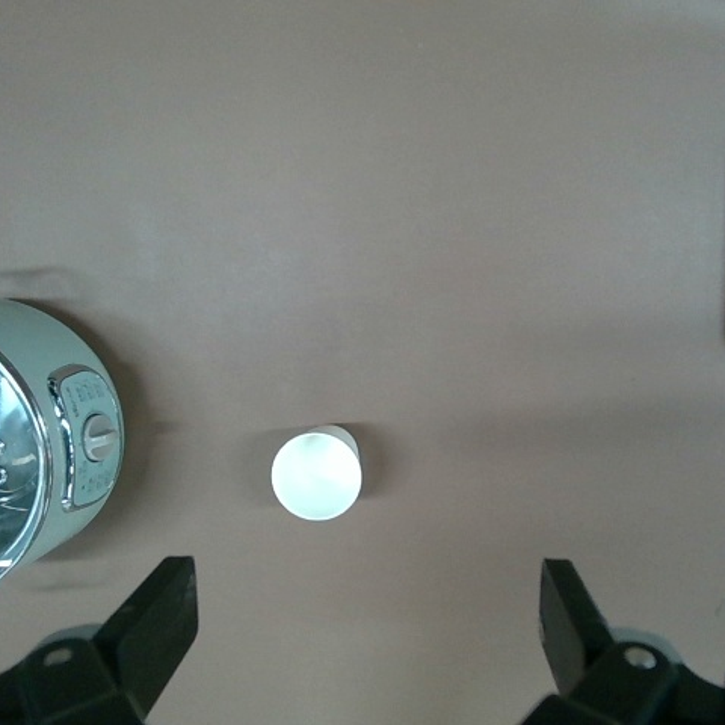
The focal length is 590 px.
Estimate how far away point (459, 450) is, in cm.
58.1
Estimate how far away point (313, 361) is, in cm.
57.2
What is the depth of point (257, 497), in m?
0.588
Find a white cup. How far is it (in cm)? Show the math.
Pixel: (317, 475)
Edges: (317, 428), (317, 520)
Span in pixels = 520 - 428 = 92 px
Physical span ≈ 7.9 cm
Distance from the camera = focal length × physical span / span in pixels = 590 × 7.9 / 92 = 50.7 cm
